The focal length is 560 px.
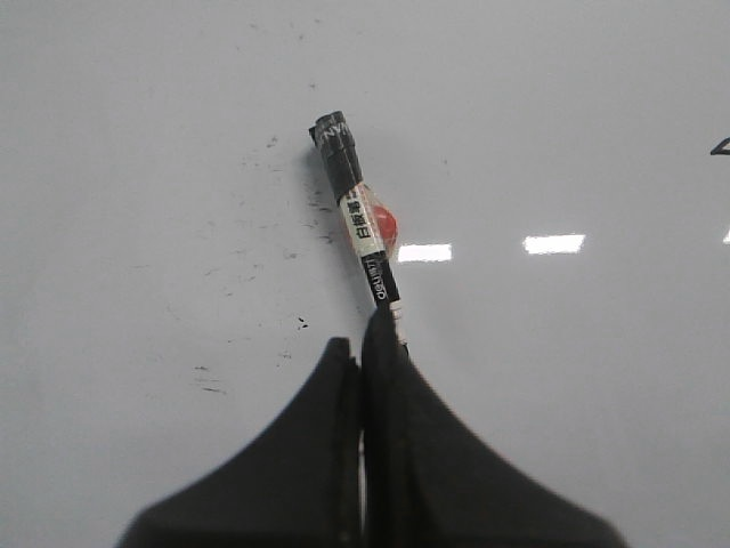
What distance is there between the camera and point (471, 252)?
325 millimetres

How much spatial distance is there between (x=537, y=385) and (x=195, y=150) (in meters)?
0.239

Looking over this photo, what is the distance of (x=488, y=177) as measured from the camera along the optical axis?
330mm

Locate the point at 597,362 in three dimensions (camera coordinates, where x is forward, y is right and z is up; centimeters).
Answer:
(31.6, 13.0, -6.4)

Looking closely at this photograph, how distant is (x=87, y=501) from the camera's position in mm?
311

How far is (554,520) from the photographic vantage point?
0.060 metres

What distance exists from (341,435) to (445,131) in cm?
27.1

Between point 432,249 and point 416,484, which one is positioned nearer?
point 416,484

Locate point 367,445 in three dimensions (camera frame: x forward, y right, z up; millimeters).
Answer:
(104, 0, -37)

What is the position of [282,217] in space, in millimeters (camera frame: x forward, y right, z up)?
(327, -49, 18)

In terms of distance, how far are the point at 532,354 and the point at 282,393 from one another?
14.3cm

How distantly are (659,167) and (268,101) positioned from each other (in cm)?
23.4

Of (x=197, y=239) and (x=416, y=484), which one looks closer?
(x=416, y=484)

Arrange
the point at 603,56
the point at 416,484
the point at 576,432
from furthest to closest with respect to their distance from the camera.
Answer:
the point at 603,56, the point at 576,432, the point at 416,484

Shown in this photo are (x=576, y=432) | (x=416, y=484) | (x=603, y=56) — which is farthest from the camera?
(x=603, y=56)

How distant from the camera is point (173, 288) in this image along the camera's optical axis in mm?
322

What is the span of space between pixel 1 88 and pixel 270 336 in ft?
0.713

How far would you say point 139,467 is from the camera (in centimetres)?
31.3

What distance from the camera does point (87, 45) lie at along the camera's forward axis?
1.104 feet

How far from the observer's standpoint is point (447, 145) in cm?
33.1

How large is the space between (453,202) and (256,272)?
122 mm

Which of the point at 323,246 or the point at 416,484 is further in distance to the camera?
the point at 323,246

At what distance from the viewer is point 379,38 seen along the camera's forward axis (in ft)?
1.106
